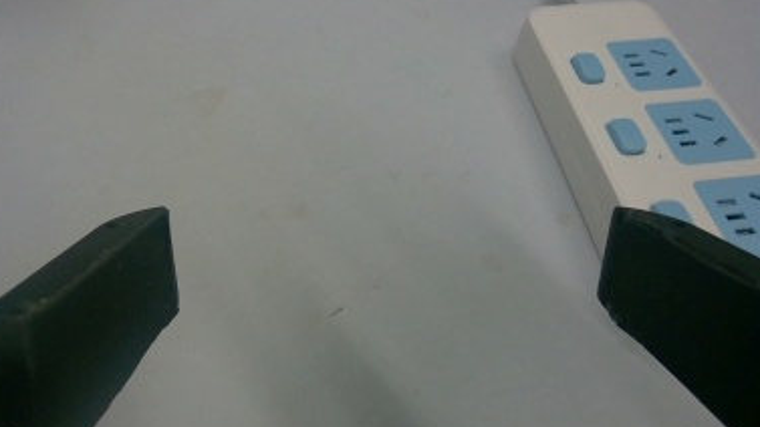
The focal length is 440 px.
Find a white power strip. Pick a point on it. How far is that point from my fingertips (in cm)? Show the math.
Where the fingertips would meet: pixel (382, 220), depth ≈ 11.2 cm
White power strip: pixel (656, 150), depth ≈ 18.5 cm
Ahead = object depth - fingertip depth = 18.5 - 11.2 = 7.3 cm
Right of the fingertips ≈ 12.2 cm
Down from the fingertips ≈ -2.6 cm
Straight-line distance = sqrt(ahead^2 + right^2 + down^2) = sqrt(7.3^2 + 12.2^2 + (-2.6)^2) = 14.5 cm
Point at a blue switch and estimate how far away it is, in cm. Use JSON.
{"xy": [629, 139], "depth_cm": 18.5}
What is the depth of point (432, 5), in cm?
28.3
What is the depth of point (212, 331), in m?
0.18
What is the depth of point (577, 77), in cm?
20.8
